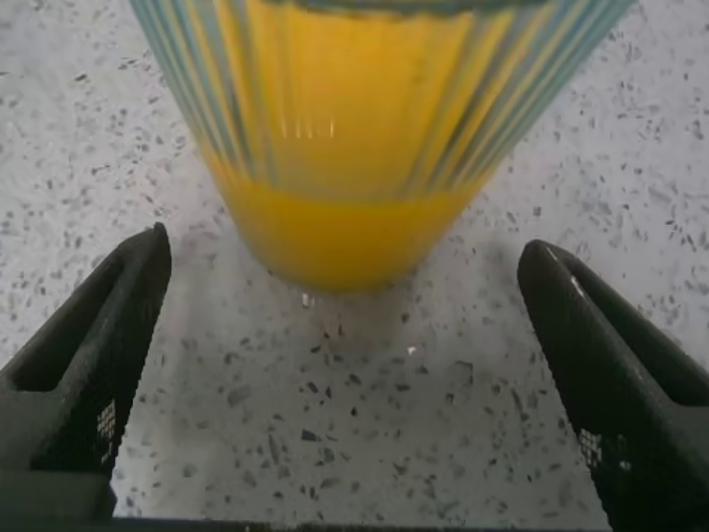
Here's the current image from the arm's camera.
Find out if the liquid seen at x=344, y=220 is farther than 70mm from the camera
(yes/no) Yes
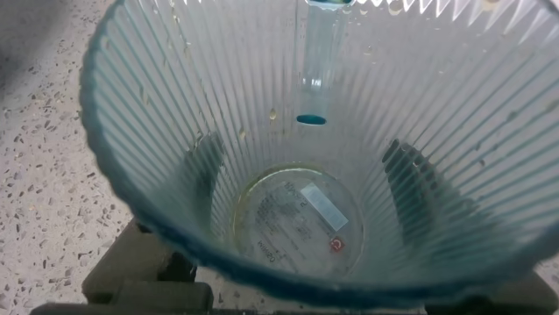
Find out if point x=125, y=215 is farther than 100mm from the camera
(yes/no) Yes
